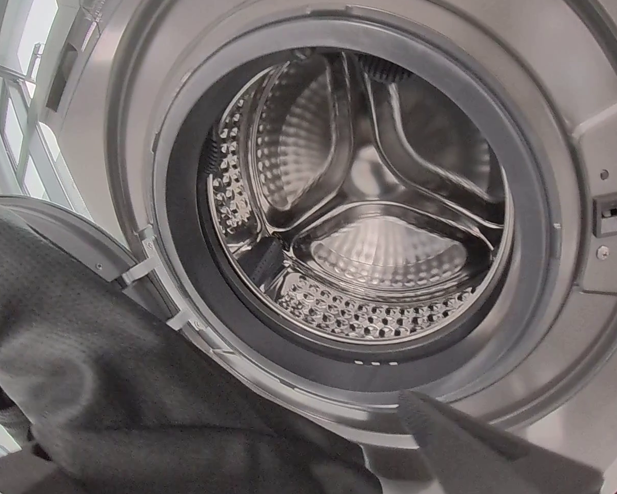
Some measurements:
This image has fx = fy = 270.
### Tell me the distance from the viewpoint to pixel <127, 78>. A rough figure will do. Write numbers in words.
one hundred seventy-four millimetres

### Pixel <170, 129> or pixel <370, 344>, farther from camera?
pixel <370, 344>

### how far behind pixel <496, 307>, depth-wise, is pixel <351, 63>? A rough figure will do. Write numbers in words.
one hundred seventy-four millimetres

